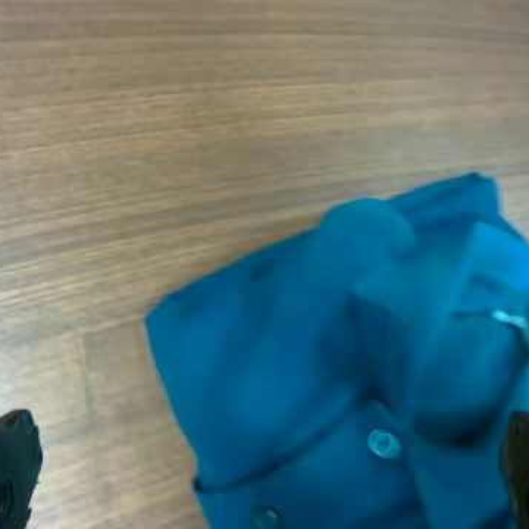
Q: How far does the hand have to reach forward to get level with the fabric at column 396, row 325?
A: About 11.9 cm
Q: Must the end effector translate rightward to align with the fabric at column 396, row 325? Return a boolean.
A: True
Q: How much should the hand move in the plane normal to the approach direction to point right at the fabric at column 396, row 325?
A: Right by 5.8 cm, then down by 5.2 cm
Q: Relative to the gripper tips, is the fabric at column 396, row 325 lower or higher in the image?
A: Higher
